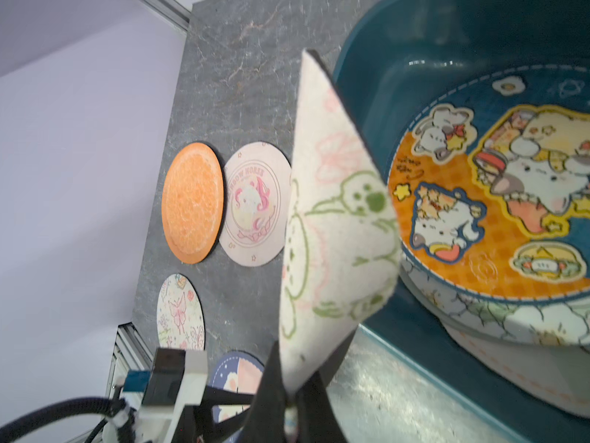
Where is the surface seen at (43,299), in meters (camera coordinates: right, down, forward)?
(-0.529, 0.153, 0.499)

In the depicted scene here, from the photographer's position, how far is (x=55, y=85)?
410mm

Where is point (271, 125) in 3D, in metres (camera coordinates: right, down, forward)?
(-0.034, -0.129, 0.354)

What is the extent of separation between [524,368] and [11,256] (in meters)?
0.745

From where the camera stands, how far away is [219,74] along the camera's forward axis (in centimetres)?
42.6

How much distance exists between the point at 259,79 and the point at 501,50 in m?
0.286

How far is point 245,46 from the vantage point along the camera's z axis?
39.0 cm

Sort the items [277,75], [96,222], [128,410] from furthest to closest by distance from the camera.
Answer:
[96,222], [277,75], [128,410]

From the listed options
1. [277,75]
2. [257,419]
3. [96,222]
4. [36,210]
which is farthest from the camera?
[96,222]

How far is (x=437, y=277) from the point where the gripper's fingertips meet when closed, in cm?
18.4

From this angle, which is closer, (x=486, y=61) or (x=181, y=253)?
(x=486, y=61)

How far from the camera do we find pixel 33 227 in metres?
0.450

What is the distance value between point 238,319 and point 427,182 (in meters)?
0.312

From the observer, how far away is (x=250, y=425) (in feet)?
0.204

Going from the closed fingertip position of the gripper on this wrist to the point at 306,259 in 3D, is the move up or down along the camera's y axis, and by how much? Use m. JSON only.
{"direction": "up", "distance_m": 0.040}

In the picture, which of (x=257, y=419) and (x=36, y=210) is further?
(x=36, y=210)

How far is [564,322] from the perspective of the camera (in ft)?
0.611

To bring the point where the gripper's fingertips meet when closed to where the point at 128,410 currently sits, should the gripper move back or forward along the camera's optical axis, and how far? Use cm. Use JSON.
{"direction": "forward", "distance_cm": 9.8}

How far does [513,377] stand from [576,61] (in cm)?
21.7

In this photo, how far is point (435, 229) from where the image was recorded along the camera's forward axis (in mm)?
229

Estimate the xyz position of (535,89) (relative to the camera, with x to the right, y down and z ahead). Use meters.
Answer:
(0.186, -0.095, 0.197)

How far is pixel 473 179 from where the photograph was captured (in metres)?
0.215

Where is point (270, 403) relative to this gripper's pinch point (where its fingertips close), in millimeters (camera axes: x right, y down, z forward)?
(-4, -3, -28)

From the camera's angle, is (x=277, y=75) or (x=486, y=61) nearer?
(x=486, y=61)

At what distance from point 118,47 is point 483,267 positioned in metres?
0.644

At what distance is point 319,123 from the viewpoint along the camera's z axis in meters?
0.061

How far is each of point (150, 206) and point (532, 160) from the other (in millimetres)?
665
